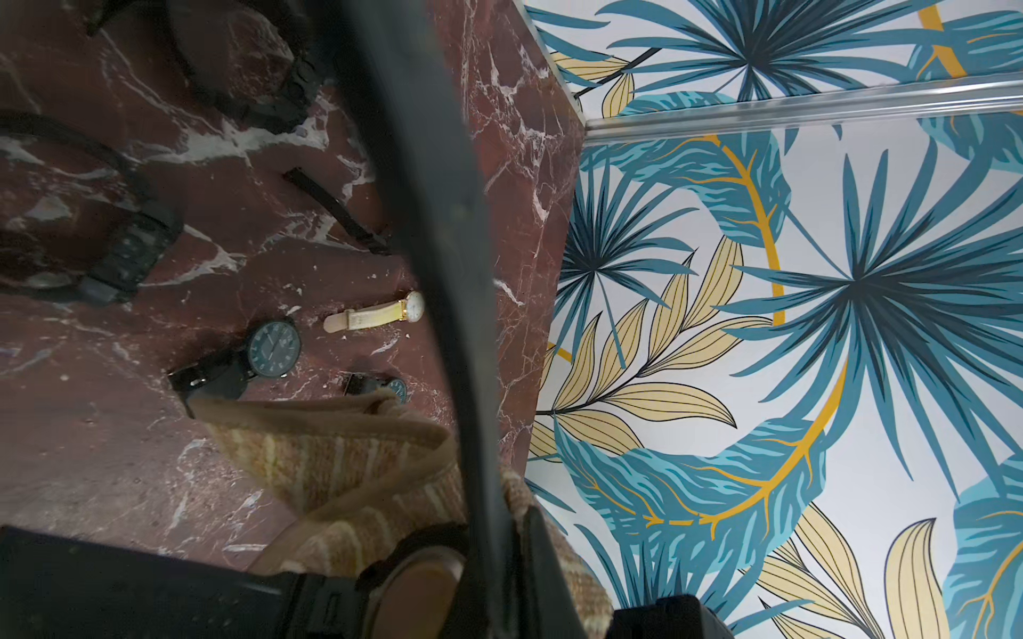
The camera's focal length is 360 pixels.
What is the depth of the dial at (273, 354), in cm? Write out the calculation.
Physical size ≈ 3.9 cm
Edge pixels: (273, 321), (273, 377)
Size in pixels = 377 − 321 = 56 px
Depth = focal length × physical size / size in pixels = 360 × 3.9 / 56 = 25.1 cm
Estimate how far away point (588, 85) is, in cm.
64.6
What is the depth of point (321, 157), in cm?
28.0
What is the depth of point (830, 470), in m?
0.54
